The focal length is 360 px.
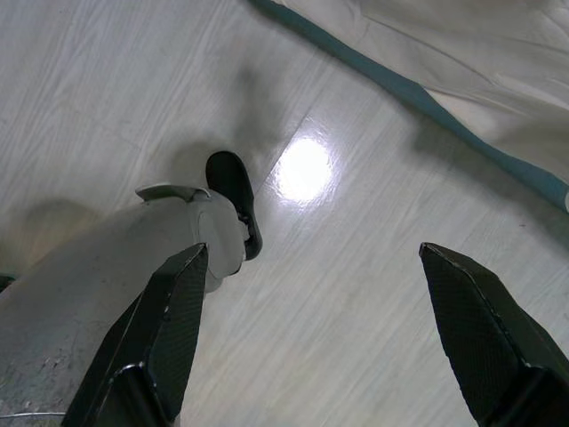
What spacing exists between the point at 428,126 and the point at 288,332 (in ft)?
1.45

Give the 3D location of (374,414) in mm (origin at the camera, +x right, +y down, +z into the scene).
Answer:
(175, 399, 700)

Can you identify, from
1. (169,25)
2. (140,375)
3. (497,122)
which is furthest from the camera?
(169,25)

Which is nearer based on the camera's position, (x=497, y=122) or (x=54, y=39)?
(x=497, y=122)

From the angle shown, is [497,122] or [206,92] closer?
[497,122]

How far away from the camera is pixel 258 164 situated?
618 millimetres

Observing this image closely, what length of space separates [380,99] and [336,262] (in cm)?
29.0

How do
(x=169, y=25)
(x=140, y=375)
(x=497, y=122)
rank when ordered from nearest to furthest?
(x=140, y=375)
(x=497, y=122)
(x=169, y=25)

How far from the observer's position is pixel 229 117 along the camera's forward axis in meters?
0.60

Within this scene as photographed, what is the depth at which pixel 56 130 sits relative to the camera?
0.61m

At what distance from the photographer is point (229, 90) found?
1.941 ft

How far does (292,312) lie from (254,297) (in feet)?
0.25

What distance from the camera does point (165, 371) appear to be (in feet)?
0.24

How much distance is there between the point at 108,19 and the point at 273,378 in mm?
690

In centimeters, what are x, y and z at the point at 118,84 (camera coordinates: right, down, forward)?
(-27.4, -20.6, 59.1)

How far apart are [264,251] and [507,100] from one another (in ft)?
1.45

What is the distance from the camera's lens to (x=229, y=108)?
0.60m

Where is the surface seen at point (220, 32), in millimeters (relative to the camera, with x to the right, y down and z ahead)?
(-102, -281, 571)

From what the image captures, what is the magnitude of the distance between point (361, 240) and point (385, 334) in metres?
0.19

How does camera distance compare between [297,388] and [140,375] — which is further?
[297,388]

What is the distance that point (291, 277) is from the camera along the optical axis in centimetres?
65.5

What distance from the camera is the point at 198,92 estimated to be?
593 mm

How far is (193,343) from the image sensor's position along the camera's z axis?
0.308 ft
